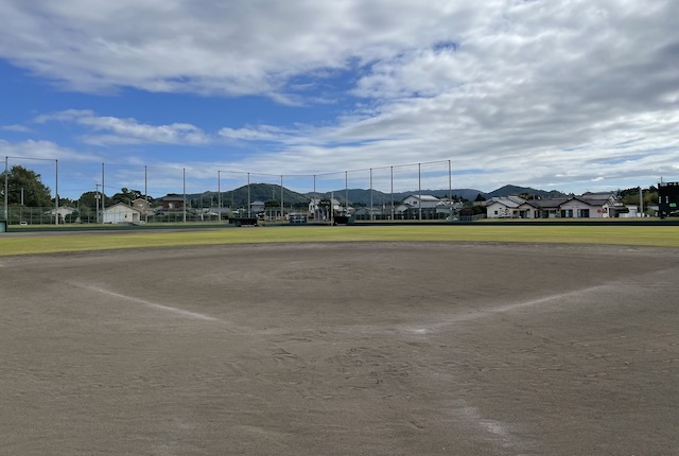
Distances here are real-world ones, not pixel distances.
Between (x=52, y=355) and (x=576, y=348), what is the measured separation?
6.67 m

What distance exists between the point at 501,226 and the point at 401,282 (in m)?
43.8

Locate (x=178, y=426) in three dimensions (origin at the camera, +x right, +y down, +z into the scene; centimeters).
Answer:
(-129, 160, 382)

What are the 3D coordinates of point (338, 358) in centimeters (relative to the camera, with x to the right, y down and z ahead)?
(-1, 160, 580)

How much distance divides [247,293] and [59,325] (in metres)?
4.15

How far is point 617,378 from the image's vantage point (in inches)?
192

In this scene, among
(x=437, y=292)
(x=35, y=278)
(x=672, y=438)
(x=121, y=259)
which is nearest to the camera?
(x=672, y=438)

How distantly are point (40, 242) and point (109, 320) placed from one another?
27.9 m

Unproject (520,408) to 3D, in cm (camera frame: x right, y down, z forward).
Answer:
(157, 157, 412)

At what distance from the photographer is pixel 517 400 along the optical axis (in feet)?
14.2

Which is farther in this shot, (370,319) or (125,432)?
(370,319)

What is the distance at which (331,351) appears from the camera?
614cm

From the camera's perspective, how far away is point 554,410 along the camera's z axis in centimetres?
406

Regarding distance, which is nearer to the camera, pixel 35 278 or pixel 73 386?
pixel 73 386

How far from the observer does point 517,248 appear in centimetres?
2306

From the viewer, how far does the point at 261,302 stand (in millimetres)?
10016

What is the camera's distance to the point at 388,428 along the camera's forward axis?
3.79 metres

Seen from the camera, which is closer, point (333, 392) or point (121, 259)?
point (333, 392)

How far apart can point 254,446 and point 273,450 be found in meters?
0.15

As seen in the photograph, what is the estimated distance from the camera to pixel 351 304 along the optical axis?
964cm

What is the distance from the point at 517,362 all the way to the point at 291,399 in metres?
2.78

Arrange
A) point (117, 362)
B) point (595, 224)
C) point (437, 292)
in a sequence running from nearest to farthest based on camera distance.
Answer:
point (117, 362) → point (437, 292) → point (595, 224)

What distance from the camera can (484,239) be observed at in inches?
1192
